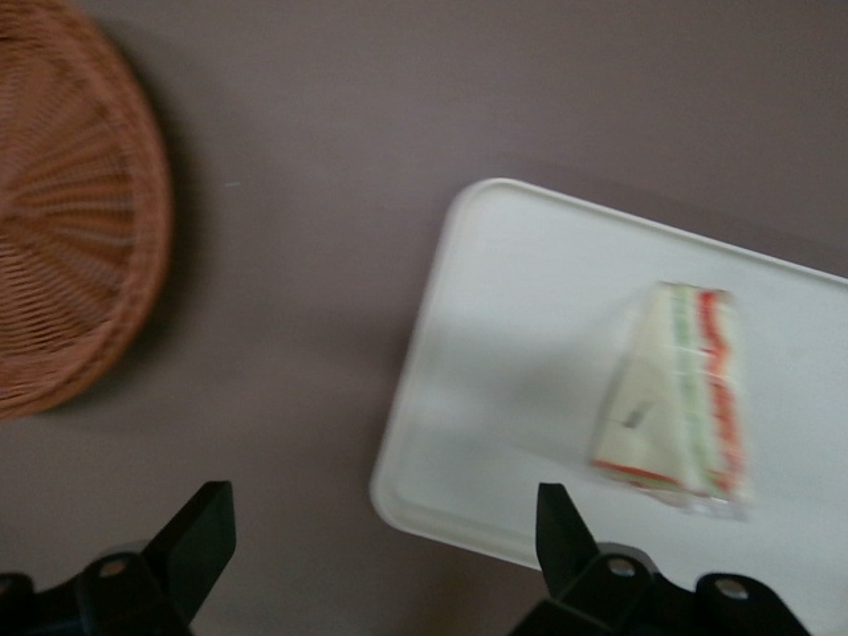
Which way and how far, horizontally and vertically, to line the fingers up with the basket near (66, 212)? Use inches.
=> 9.4 inches to the left / 3.8 inches up
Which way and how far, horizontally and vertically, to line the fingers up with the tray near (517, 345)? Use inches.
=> 3.0 inches to the right / 0.2 inches up
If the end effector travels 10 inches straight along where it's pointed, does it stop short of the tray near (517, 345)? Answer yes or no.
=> no
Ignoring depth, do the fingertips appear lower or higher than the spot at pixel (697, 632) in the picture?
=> higher
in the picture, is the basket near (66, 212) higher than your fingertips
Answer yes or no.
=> yes
